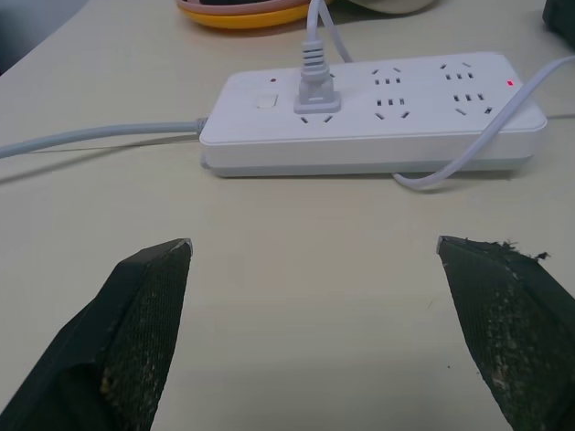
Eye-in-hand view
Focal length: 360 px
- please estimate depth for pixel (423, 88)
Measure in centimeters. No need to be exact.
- 22 centimeters.
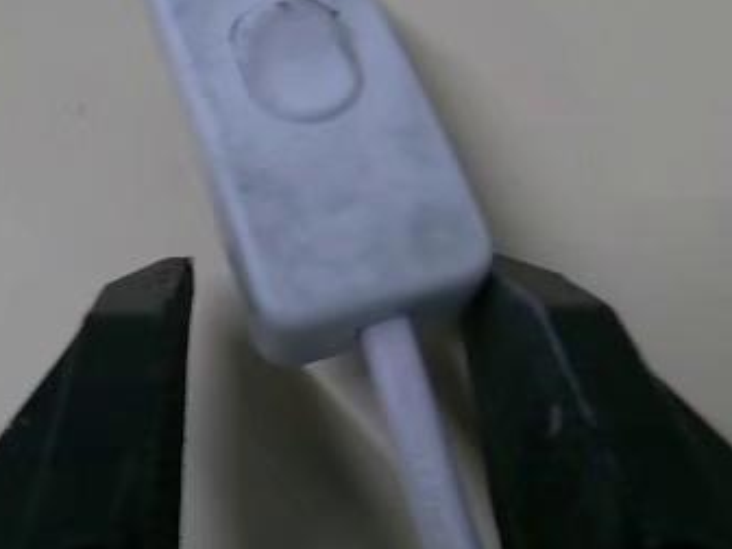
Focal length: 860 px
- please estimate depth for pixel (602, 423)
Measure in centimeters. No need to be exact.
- 7 centimeters.
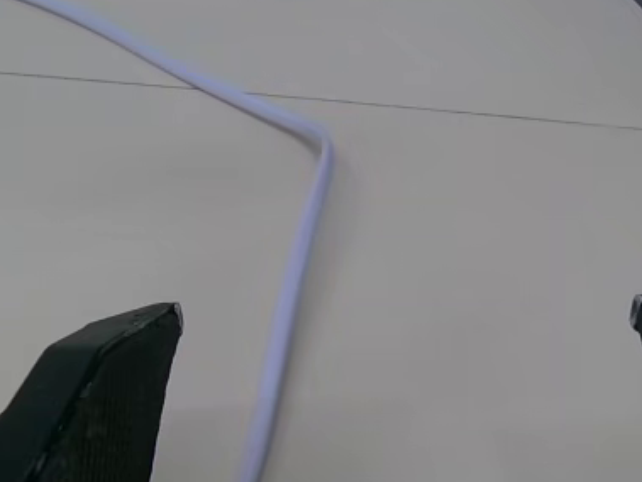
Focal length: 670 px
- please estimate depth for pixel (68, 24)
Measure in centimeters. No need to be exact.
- 28 centimeters.
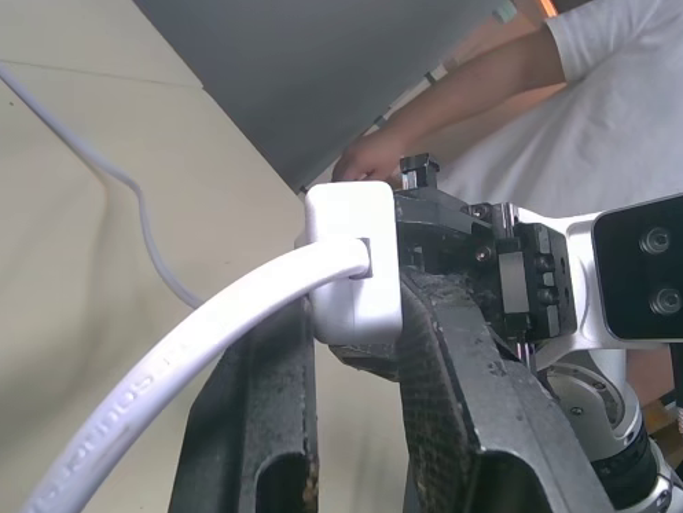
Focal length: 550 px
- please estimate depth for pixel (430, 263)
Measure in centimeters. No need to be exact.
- 16 centimeters.
